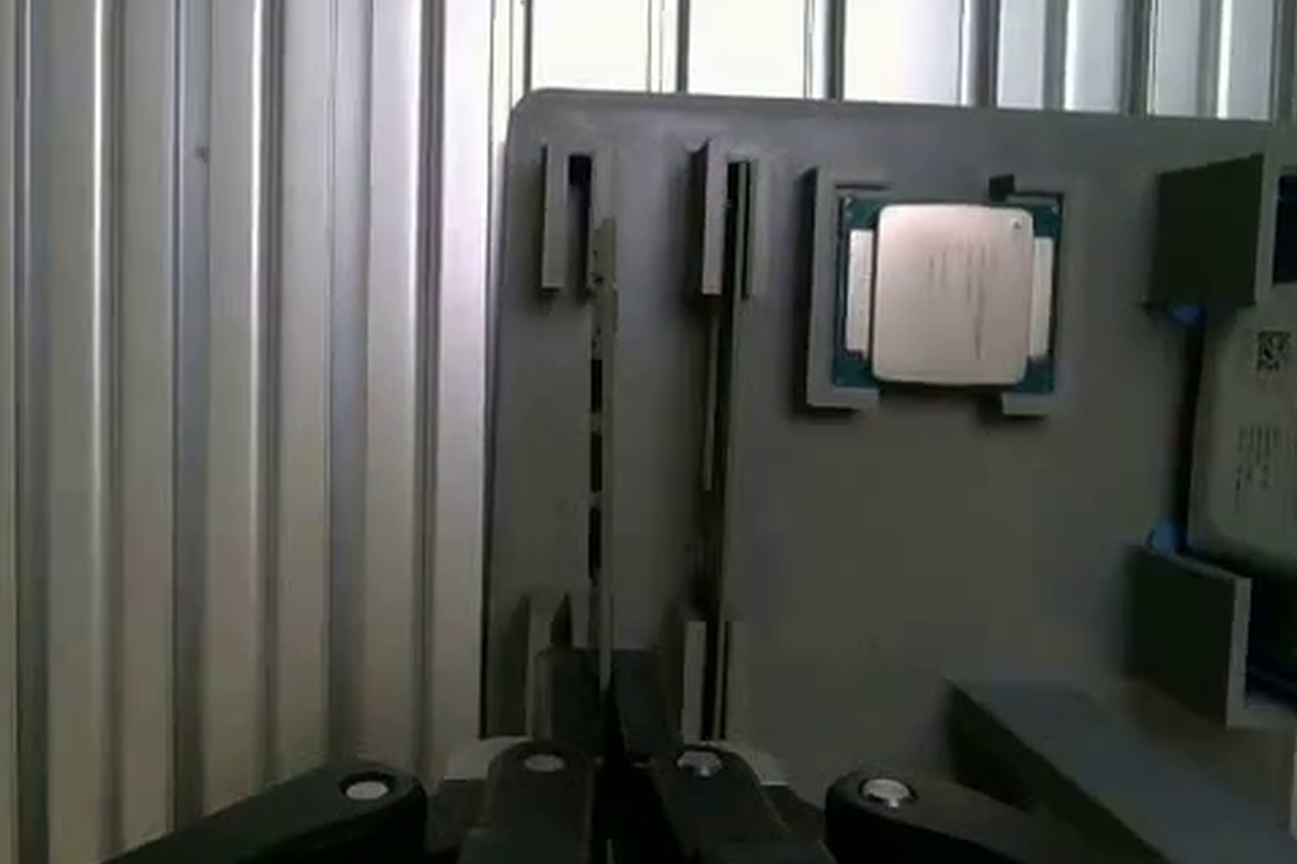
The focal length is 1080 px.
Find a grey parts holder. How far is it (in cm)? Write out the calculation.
Location: (911, 543)
Edge pixels: (495, 432), (1181, 461)
Apparent span = sqrt((1181 - 495)^2 + (461 - 432)^2) = 687 px
Actual span ≈ 17.2 cm
Distance from the camera = focal length * actual span / apparent span = 1080 * 17.2 / 687 = 27.0 cm
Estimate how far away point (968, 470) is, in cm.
26.6
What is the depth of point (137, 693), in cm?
27.2
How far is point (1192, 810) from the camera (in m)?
0.19
